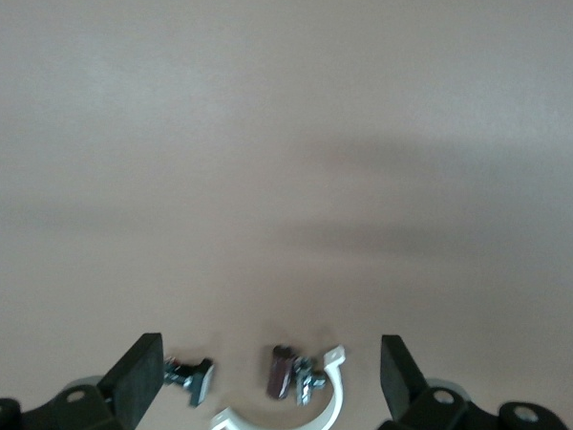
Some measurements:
[INFO] approach-axis distance from the gripper tips to the clamp at [314, 424]: 307 mm
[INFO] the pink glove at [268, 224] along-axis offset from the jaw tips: Pink glove not visible
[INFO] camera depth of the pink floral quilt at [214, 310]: Not in this picture
